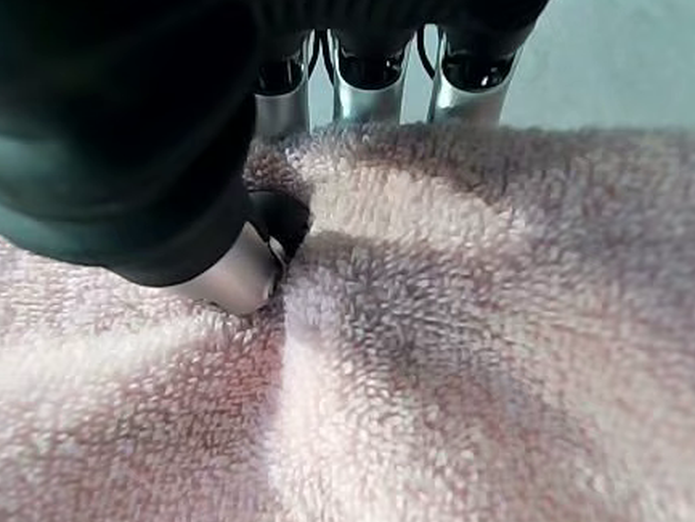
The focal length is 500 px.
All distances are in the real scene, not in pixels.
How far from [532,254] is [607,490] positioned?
53mm

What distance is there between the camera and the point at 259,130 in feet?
0.388

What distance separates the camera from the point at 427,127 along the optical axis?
124 millimetres

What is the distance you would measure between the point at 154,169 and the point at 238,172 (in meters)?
0.019

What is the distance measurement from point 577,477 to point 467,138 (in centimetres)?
8.0

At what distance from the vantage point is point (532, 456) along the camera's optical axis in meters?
0.109

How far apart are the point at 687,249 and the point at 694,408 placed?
0.036 m

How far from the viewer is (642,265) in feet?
0.397

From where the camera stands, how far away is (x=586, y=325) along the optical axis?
11.8 centimetres

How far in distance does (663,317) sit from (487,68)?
0.068 meters

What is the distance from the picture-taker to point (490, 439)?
0.358 ft

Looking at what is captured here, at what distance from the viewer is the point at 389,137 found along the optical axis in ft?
0.399

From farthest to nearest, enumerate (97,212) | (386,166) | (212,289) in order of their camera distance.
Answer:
(386,166) → (212,289) → (97,212)

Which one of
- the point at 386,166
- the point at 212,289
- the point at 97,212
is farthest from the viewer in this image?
the point at 386,166

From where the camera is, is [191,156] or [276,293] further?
[276,293]

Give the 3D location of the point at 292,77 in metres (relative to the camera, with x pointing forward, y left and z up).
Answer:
(0.114, 0.012, 0.040)

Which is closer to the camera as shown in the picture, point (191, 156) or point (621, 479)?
point (191, 156)

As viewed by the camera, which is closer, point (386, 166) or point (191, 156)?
point (191, 156)

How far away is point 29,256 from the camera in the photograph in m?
0.100

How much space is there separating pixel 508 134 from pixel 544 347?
52 mm

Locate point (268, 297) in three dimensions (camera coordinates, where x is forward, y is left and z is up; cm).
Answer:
(10.2, 1.6, -0.8)

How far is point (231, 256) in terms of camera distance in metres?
0.089

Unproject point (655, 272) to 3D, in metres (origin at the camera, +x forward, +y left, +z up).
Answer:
(0.120, -0.070, -0.003)
